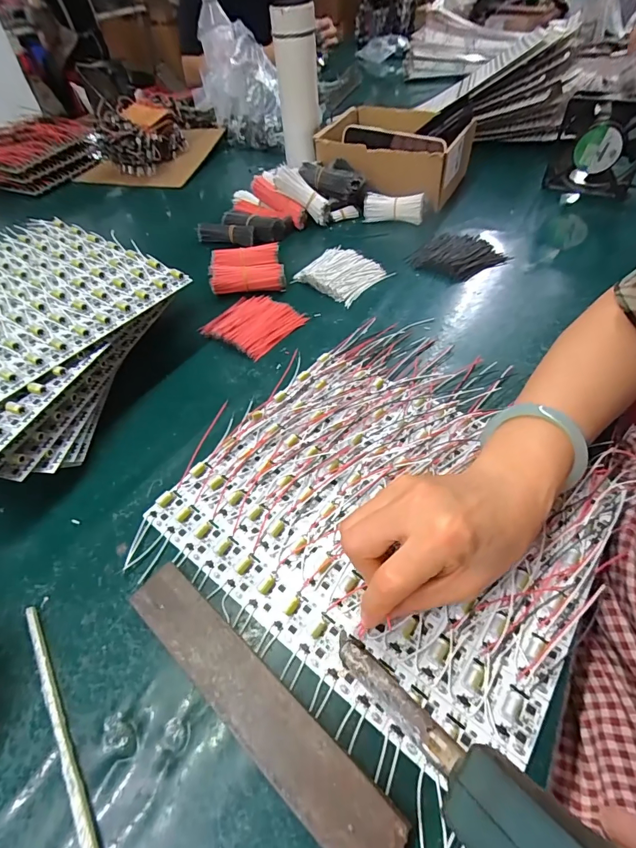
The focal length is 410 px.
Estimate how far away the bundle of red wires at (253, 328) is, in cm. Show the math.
Endpoints: (200, 332), (308, 319)
Physical size: about 12.8 cm
Apparent size = sqrt((308 - 200)^2 + (332 - 319)^2) = 109 px
Depth = focal length * physical size / apparent size = 410 * 12.8 / 109 = 48.1 cm
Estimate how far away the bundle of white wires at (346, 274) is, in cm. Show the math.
Endpoints: (293, 280), (388, 276)
Physical size: about 12.5 cm
Apparent size = sqrt((388 - 293)^2 + (280 - 276)^2) = 95 px
Depth = focal length * physical size / apparent size = 410 * 12.5 / 95 = 53.9 cm
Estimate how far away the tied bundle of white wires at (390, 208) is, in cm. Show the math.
Endpoints: (363, 208), (425, 210)
Physical size: about 9.4 cm
Apparent size = sqrt((425 - 363)^2 + (210 - 208)^2) = 62 px
Depth = focal length * physical size / apparent size = 410 * 9.4 / 62 = 62.2 cm
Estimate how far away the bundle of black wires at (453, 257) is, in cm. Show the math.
Endpoints: (412, 256), (507, 259)
Physical size: about 12.7 cm
Apparent size = sqrt((507 - 412)^2 + (259 - 256)^2) = 95 px
Depth = focal length * physical size / apparent size = 410 * 12.7 / 95 = 54.8 cm
